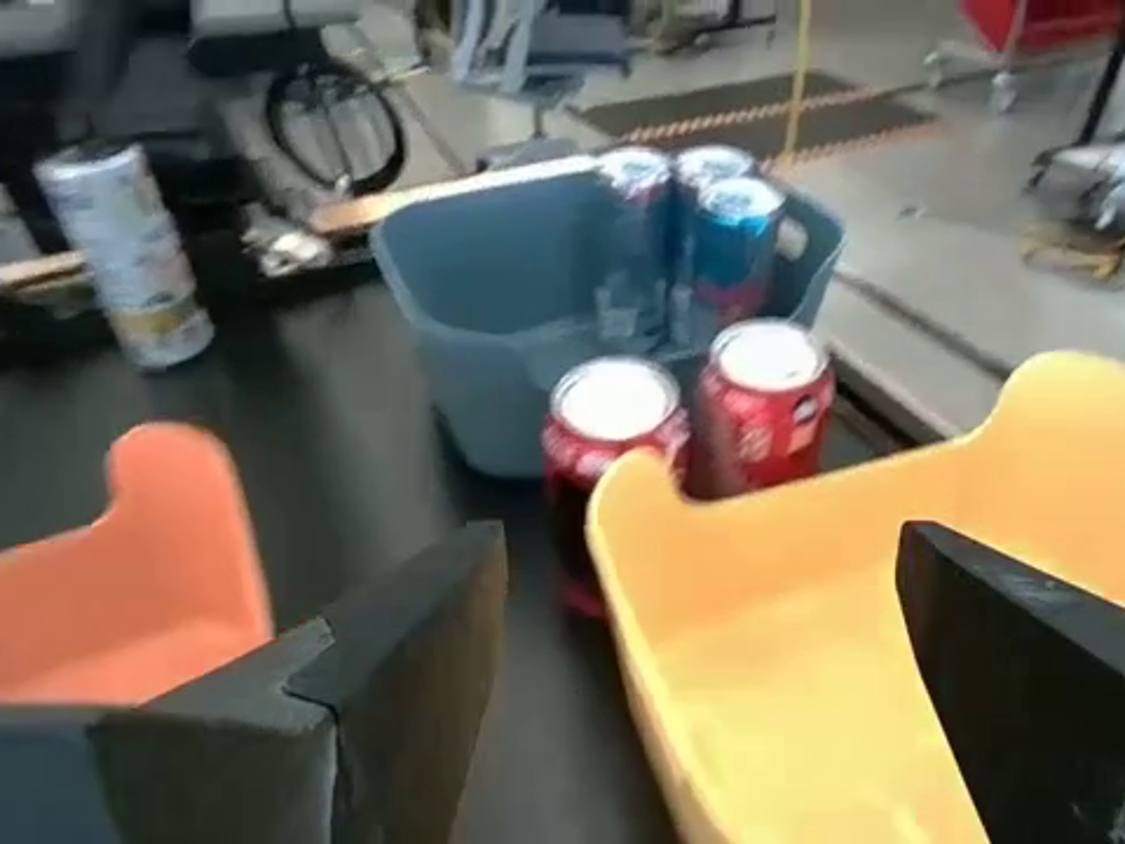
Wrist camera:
**Question:** Grasp planning: width of the silver can? (Unit: inches)
**Answer:** A gripper closing on the silver can needs an opening of about 2.4 inches.

**Question:** How long is the silver can physically? (Unit: inches)
**Answer:** Measured end to end, the silver can is approximately 6.1 inches.

**Question:** Is it the blue bin or the red soda cans that's farther from the camera?
**Answer:** Looking at the blue bin and the red soda cans, the one further back is the blue bin.

